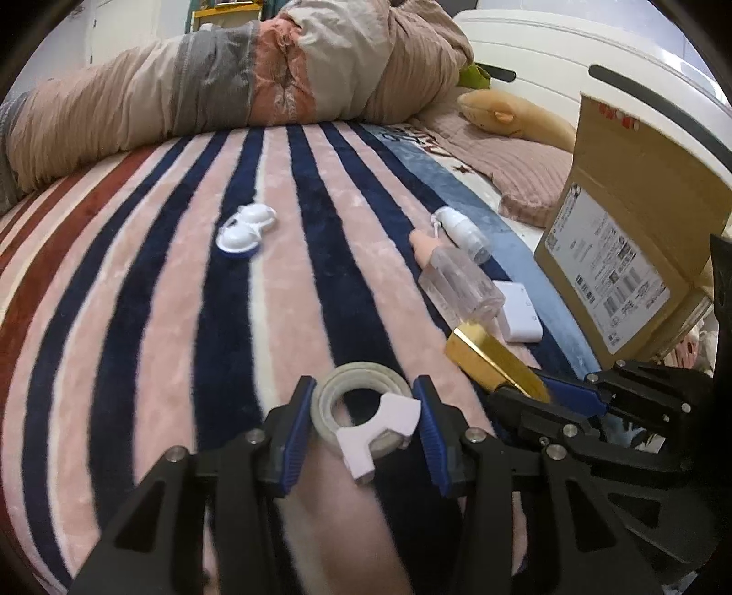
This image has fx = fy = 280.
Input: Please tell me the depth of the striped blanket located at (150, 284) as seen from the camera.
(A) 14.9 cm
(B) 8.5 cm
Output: A
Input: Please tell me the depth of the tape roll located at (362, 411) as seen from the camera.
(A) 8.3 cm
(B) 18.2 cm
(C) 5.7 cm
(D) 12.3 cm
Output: D
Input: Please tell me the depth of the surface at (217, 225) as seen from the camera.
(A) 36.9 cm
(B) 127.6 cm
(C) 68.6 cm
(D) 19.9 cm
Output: D
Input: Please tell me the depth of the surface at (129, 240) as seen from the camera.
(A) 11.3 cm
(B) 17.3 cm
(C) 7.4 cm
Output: B
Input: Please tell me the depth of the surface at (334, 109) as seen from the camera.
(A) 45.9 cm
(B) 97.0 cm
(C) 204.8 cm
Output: A
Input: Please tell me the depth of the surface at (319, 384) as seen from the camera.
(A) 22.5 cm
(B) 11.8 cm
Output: B
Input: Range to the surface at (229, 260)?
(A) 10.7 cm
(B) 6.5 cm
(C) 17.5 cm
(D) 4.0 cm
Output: C
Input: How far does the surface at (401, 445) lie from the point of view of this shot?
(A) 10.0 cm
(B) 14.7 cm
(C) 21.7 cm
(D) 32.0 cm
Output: A
